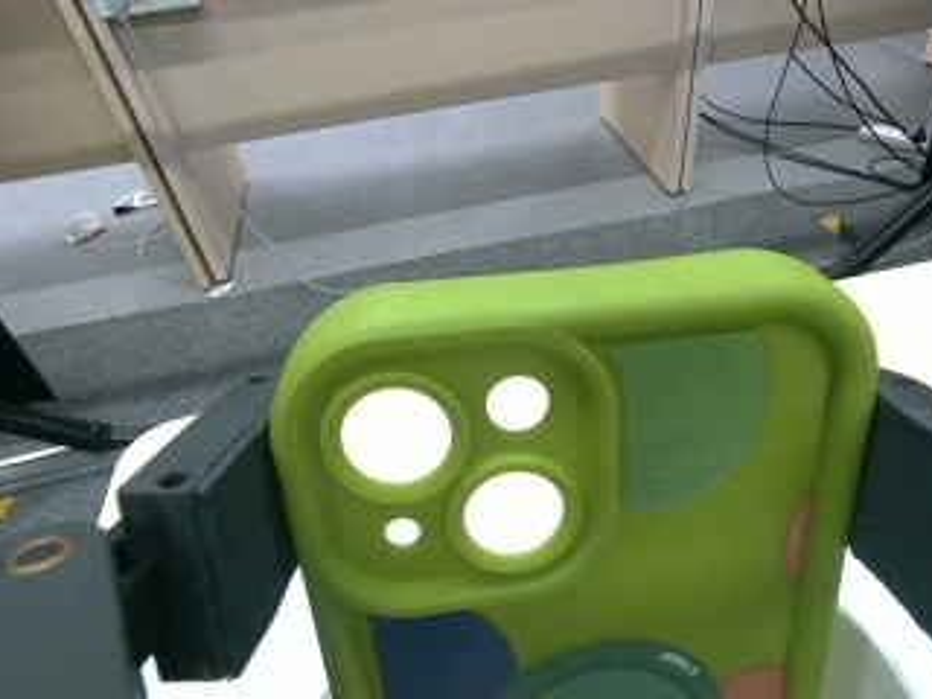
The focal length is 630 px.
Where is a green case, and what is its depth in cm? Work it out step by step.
Pixel: (566, 438)
Edge pixels: (281, 474), (857, 474)
Size in the image = 857 - 281 = 576 px
Actual size ≈ 7.5 cm
Distance from the camera = focal length · actual size / size in the image = 630 · 7.5 / 576 = 8.2 cm
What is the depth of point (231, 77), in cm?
126.7
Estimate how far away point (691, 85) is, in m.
1.482
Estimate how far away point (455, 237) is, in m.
1.636
